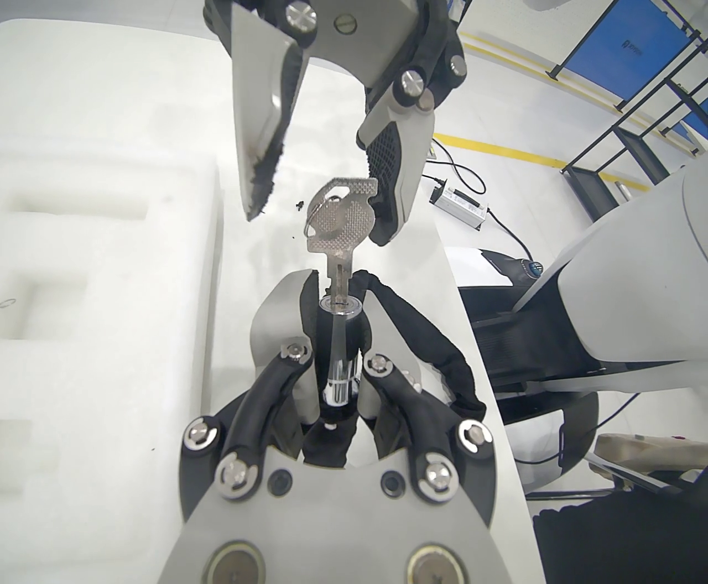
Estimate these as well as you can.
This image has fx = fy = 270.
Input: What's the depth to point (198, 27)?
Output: 1379 millimetres.
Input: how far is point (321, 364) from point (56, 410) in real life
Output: I'd say 161 millimetres.
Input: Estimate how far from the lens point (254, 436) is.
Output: Estimated at 63 millimetres.
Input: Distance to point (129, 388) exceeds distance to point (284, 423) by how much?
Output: Roughly 76 millimetres.
